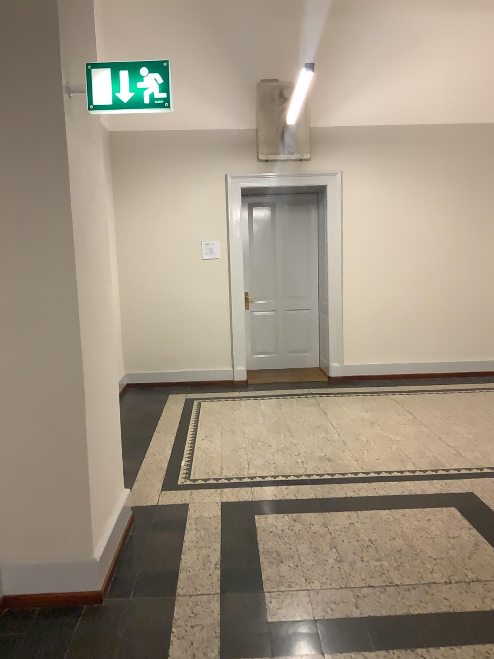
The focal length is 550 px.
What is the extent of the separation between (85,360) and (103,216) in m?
0.82

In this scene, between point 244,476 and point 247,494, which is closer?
point 247,494

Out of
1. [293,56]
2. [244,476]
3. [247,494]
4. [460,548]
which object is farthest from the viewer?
[293,56]

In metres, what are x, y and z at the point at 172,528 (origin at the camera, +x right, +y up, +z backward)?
(-0.41, -1.15, -3.07)

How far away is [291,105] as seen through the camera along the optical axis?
4766 millimetres

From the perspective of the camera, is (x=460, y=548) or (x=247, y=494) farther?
(x=247, y=494)

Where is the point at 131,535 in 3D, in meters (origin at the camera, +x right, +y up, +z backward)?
(-0.63, -1.16, -2.99)

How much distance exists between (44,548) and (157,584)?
542 mm

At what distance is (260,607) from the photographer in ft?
7.80

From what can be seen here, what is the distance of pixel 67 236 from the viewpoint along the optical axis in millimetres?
2326

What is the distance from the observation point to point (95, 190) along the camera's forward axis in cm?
276

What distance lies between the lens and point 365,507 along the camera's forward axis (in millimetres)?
3268

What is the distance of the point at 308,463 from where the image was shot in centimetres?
397

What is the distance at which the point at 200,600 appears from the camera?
2.43 metres

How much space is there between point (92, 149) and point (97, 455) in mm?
1508

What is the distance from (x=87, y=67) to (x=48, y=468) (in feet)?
5.86

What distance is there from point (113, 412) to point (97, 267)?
754 millimetres

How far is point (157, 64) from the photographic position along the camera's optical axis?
2.35 metres

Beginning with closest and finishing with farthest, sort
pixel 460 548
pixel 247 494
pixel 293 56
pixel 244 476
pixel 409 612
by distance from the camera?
pixel 409 612, pixel 460 548, pixel 247 494, pixel 244 476, pixel 293 56

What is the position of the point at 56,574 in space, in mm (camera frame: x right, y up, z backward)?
(-856, -1137, -2471)

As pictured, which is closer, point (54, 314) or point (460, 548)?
point (54, 314)

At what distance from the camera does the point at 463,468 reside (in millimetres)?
3814

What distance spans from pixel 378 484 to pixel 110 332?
2.01 meters
